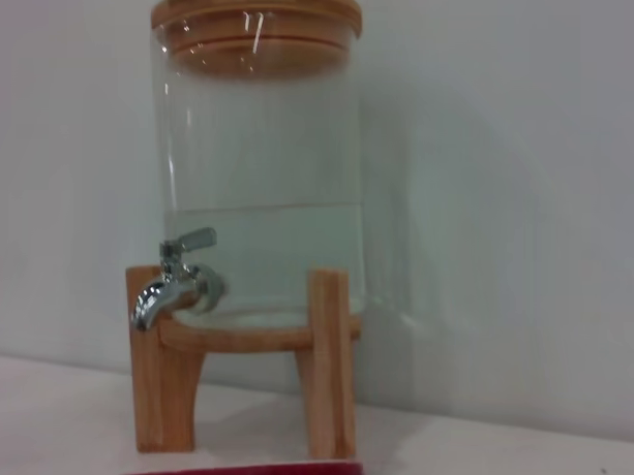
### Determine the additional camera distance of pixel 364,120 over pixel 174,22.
5.7 in

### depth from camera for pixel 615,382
18.5 in

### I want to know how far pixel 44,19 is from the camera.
29.9 in

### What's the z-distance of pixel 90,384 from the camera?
27.3 in

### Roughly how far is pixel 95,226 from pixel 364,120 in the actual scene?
14.6 in

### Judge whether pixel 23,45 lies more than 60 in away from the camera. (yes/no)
no

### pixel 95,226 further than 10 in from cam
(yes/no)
yes

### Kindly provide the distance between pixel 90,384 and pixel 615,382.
20.7 in

